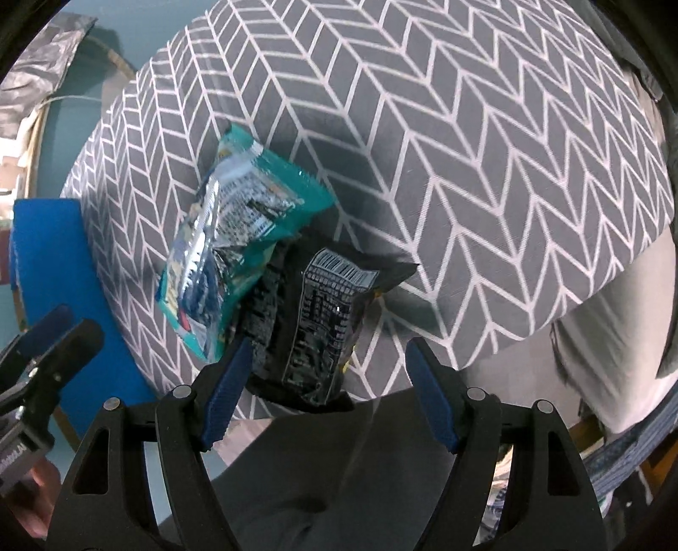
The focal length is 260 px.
From the camera's viewpoint, the closer of the spot at (192, 155) and the spot at (483, 147) is the spot at (483, 147).
The camera's distance to the spot at (543, 268) comes out to 119 mm.
The spot at (495, 210) lies at a distance from the spot at (142, 416) of about 187 mm.
Between the spot at (192, 155) and the black snack packet located at (322, 321), the distance is 159 mm.
